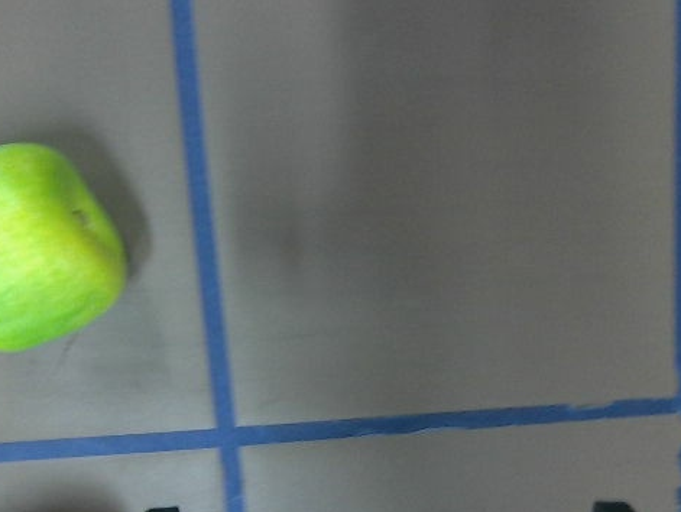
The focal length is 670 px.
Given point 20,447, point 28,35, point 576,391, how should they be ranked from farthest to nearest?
1. point 576,391
2. point 20,447
3. point 28,35

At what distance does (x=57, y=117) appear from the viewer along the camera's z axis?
30.2cm

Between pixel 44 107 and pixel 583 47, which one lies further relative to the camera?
pixel 583 47

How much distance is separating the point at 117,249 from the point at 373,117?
13.1cm

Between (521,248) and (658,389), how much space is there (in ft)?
0.35

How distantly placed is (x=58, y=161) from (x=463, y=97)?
0.602ft

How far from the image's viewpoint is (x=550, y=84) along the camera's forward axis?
32.6cm

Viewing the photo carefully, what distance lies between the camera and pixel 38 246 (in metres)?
0.24

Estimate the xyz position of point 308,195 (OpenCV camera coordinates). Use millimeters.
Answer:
(-15, -28, 319)

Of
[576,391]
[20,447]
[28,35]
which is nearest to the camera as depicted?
[28,35]

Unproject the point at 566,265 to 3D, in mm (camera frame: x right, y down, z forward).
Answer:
(113, 5, 337)

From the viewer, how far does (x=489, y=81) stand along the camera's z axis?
32.2 centimetres

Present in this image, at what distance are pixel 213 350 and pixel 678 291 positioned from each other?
9.35 inches

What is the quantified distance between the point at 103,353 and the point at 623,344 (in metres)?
0.26

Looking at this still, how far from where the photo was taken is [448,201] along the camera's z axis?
327 millimetres

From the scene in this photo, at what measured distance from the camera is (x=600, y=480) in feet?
1.16

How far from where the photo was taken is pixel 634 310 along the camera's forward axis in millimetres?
344

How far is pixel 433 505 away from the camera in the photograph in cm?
34.4

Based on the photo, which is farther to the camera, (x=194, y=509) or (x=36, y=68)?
(x=194, y=509)

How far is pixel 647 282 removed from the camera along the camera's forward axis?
343 millimetres

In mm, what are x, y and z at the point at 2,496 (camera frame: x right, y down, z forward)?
(-164, 117, 319)

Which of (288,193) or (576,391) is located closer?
(288,193)

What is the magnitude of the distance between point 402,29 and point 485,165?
0.07 meters
